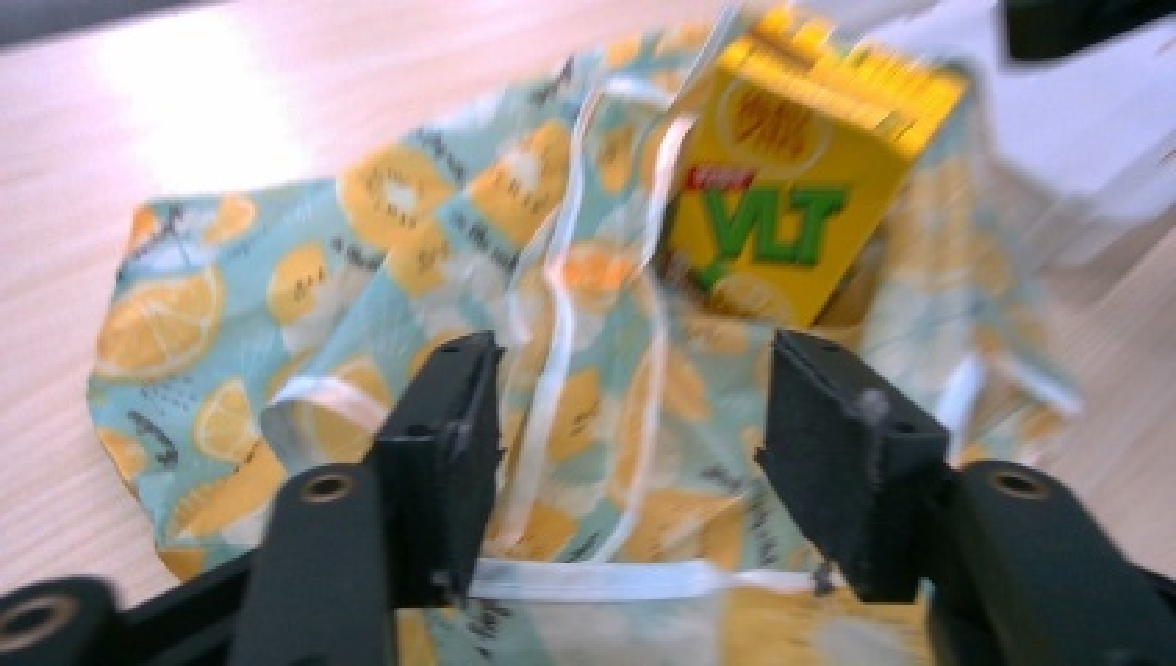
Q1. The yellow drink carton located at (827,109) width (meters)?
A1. ~0.060 m.

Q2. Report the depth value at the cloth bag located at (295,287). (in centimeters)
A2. ~21.2 cm.

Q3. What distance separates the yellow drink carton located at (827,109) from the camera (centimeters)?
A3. ~16.2 cm.

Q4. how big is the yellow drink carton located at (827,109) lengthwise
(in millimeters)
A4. ~94 mm.

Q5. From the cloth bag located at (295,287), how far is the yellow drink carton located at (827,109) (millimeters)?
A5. ~181 mm.

